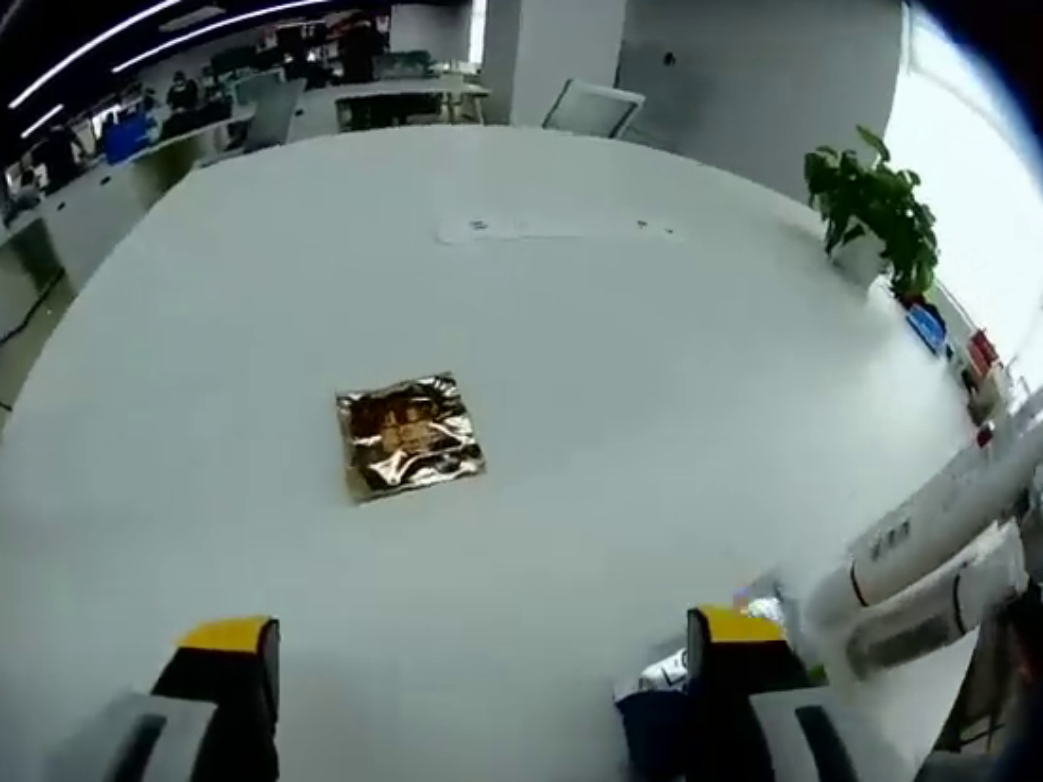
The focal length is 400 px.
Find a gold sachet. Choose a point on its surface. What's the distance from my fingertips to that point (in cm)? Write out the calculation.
Where the fingertips would meet: pixel (461, 589), depth ≈ 12.4 cm
Gold sachet: pixel (409, 437), depth ≈ 19.2 cm
Forward = object depth - fingertip depth = 19.2 - 12.4 = 6.8 cm
Right of the fingertips ≈ -2.6 cm
Down from the fingertips ≈ -5.0 cm
Total distance = √(forward² + right² + down²) = √(6.8² + (-2.6)² + (-5.0)²) = 8.8 cm
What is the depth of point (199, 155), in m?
1.540
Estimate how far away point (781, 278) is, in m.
0.372
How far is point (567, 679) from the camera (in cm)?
13.1
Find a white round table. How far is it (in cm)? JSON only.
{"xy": [575, 342], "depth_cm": 24.3}
